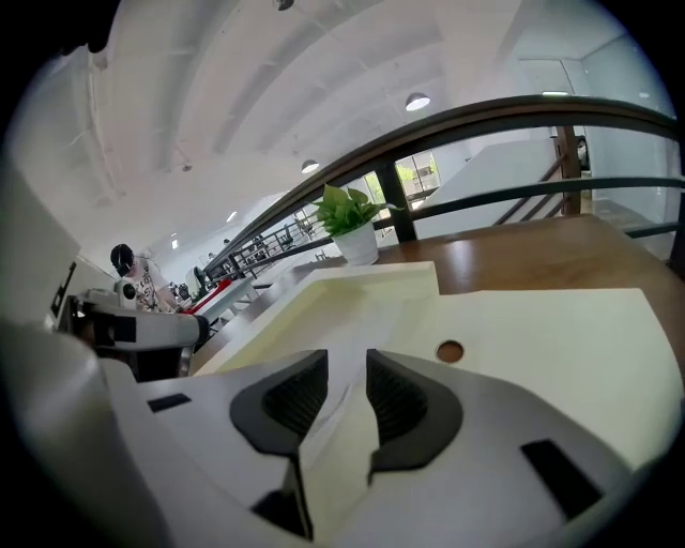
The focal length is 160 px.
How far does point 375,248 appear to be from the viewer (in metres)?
0.379

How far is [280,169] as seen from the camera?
433.7cm

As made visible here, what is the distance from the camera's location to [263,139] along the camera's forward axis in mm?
3270

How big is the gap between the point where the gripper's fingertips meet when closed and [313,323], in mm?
157

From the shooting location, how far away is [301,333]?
24.2 centimetres

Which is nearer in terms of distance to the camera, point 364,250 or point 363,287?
point 363,287

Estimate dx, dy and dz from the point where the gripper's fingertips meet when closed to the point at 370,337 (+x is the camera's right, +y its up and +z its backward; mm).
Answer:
(38, -30, -87)

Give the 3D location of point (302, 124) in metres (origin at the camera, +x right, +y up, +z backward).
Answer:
(-1.123, 3.798, -3.235)

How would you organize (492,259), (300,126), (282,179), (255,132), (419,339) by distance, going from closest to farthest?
1. (419,339)
2. (492,259)
3. (255,132)
4. (300,126)
5. (282,179)

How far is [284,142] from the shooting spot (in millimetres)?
3737

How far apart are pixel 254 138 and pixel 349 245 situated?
4828 mm

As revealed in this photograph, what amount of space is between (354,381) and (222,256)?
1.571m

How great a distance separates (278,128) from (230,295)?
451.8 cm

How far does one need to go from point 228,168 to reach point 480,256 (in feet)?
17.578

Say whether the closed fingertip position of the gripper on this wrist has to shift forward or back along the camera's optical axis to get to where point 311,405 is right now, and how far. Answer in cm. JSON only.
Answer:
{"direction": "back", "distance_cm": 3.0}

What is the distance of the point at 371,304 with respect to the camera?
251 mm

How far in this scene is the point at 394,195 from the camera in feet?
1.407

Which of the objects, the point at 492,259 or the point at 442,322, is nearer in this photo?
the point at 442,322

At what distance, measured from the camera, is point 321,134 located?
3.831 metres

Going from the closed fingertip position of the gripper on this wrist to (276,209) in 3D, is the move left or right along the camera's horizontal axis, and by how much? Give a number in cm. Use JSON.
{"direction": "left", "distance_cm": 29.1}

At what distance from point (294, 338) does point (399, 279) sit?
0.181 meters

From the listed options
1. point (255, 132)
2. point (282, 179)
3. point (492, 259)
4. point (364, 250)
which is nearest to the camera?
point (492, 259)

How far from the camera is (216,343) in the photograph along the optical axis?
1.178 ft

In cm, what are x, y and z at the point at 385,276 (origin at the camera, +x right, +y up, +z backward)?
(5.7, -0.7, -22.6)

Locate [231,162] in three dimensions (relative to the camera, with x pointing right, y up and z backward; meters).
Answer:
(-3.104, 2.988, -3.348)

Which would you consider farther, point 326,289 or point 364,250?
point 364,250

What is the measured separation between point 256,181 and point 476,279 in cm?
542.6
